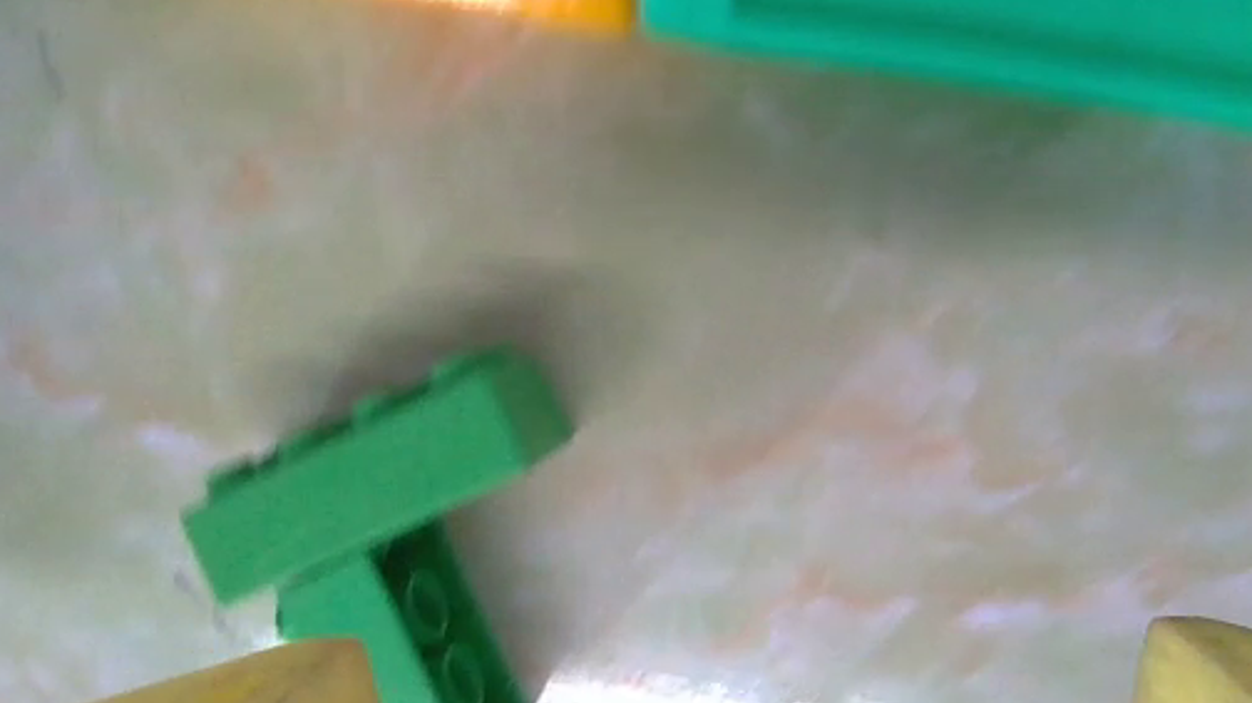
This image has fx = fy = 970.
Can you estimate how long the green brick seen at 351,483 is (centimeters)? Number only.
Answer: 6.9
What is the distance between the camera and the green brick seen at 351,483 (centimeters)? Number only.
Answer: 16.9
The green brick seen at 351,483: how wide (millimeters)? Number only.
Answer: 23
